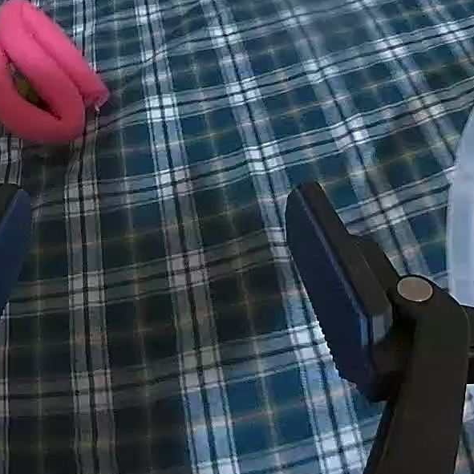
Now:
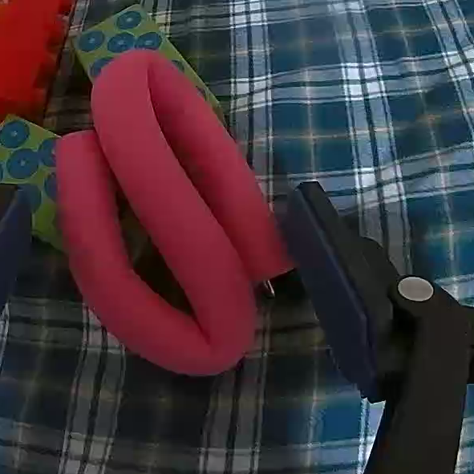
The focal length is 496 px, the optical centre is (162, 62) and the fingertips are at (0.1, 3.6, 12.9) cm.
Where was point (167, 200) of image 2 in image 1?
[36, 64]
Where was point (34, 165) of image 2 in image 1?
out of view
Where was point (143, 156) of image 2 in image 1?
[23, 46]
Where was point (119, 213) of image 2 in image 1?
[13, 76]
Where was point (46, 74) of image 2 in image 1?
out of view
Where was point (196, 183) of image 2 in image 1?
[52, 56]
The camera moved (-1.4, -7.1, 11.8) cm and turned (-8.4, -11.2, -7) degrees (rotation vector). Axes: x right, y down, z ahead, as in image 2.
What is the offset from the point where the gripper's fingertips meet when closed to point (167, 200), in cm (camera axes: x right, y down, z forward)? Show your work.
Same point in image 1: (36, 64)
Lens distortion: small
Corrected for the turn = (36, 64) rotated by (8.4, 11.2, 7) degrees = (140, -18)
Parallax in y = -18 - 200 = -218 px
Pixels from centre = -18 - 62 = -80 px
Depth = (focal length · move down - pixels from centre · move ahead) / parallax = (496 · (-7.1) - (-80) · 11.8) / (-218) = (-3521.6 - (-944)) / (-218) = -2577.6 / (-218) = 11.8 cm
Right of the camera = (x - centre x) · depth / focal length = (167 - 162) · 11.8 / 496 = 0.1 cm
Down from the camera = (y - centre y) · depth / focal length = (200 - 62) · 11.8 / 496 = 3.3 cm
From the fingertips = (right, down, depth) - fingertips = (0.1, 3.3, 11.8) - (0.1, 3.6, 12.9) = (0.0, -0.3, -1.1) cm
Between the fingers? yes
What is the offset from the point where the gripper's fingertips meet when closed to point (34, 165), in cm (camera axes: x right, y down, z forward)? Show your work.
Same point in image 1: out of view, so can't triangulate
Depth ≈ 13.9 cm
Right of the camera ≈ -3.7 cm
Down from the camera ≈ 3.0 cm
From the fingertips = (right, down, depth) - fingertips = (-3.7, 3.0, 13.9) - (0.1, 3.6, 12.9) = (-3.8, -0.6, 1.0) cm
Between the fingers? maybe
